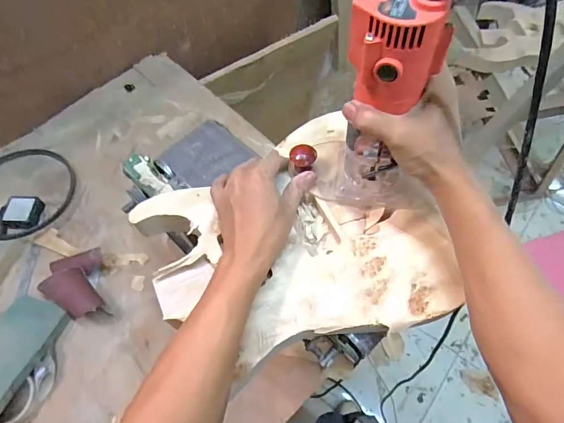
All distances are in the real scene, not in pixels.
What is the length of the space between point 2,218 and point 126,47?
512 mm

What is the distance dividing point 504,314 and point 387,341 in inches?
42.88

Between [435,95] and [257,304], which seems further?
[257,304]

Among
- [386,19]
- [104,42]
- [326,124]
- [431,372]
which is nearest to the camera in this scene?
[386,19]

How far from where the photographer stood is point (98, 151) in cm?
94.1

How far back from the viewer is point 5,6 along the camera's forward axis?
2.619 feet

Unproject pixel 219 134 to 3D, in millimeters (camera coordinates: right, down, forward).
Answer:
(-94, -117, 610)

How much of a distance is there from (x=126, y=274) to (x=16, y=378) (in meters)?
0.238

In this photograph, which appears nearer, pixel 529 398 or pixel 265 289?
pixel 529 398

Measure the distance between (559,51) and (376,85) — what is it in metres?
0.834

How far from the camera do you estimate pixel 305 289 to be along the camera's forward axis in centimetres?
42.7

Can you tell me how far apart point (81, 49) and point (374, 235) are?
0.873m

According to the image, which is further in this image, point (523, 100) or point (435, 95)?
point (523, 100)

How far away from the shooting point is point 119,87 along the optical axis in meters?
1.042

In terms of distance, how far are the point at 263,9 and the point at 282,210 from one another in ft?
3.460

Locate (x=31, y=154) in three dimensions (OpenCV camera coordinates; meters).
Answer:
(-0.570, -0.129, 0.926)

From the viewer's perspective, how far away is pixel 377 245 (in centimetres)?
44.4

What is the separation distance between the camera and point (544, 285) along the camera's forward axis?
0.324 metres

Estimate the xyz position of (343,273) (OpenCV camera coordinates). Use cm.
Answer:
(6.8, 6.9, 43.2)

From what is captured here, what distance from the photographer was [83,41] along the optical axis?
37.41 inches

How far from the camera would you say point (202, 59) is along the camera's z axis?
1235 millimetres

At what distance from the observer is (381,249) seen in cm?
44.0

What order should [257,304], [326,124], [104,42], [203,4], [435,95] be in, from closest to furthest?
[435,95]
[257,304]
[326,124]
[104,42]
[203,4]
